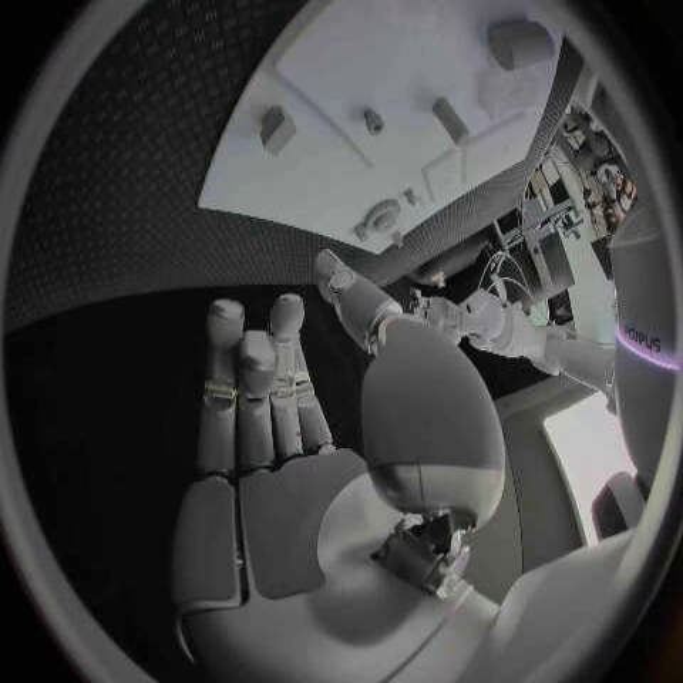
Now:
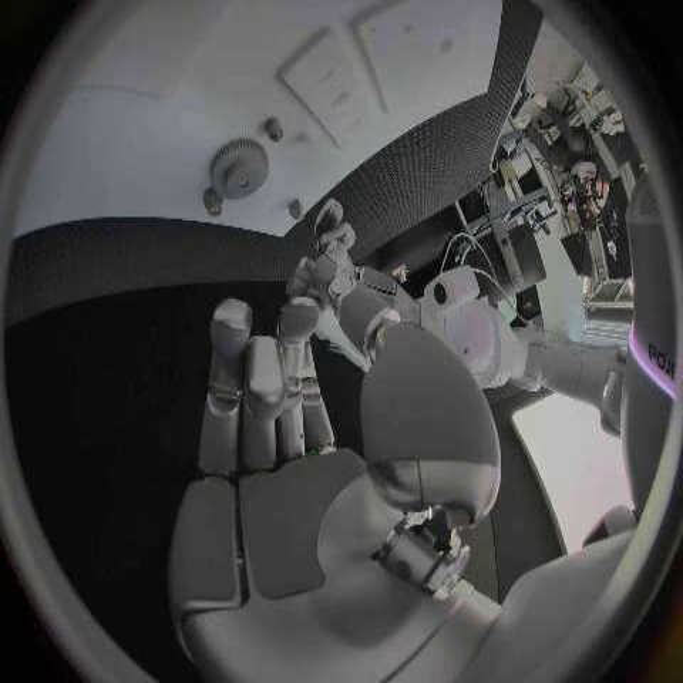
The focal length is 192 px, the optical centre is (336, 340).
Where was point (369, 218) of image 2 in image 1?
[431, 239]
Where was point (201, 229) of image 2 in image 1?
[335, 244]
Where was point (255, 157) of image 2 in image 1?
[394, 208]
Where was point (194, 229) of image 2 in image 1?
[331, 244]
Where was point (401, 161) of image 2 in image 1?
[462, 204]
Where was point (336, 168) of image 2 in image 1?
[425, 212]
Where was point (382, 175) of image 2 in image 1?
[448, 213]
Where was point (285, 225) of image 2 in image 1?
[382, 246]
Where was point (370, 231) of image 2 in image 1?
[429, 248]
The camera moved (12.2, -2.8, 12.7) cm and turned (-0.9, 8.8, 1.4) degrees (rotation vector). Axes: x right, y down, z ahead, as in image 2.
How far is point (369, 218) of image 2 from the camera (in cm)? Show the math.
Match in image 1: (431, 239)
Lens distortion: too large to triangulate
Estimated depth ~ 41.5 cm
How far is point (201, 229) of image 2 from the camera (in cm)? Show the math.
Match in image 1: (335, 244)
Lens distortion: too large to triangulate
Estimated depth ~ 20.1 cm
